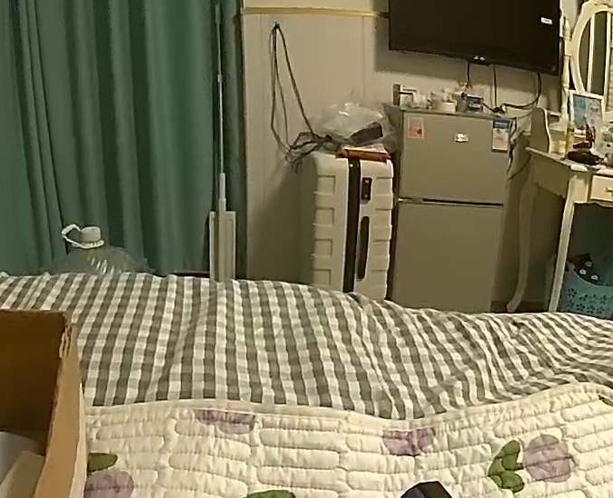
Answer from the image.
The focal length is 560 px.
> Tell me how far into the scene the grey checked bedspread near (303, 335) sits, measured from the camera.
Depth: 0.51 m.
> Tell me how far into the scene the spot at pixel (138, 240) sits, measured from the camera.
Depth: 2.32 m.
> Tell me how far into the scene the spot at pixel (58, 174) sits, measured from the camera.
Depth: 2.20 m.
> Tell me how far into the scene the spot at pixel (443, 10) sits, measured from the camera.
Depth: 2.00 m.
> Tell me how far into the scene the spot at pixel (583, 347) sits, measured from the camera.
Depth: 0.56 m.
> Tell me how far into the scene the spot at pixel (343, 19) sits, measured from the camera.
Depth: 2.06 m.
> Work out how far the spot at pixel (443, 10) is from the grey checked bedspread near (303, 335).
approx 1.87 m
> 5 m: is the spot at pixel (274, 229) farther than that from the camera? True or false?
false
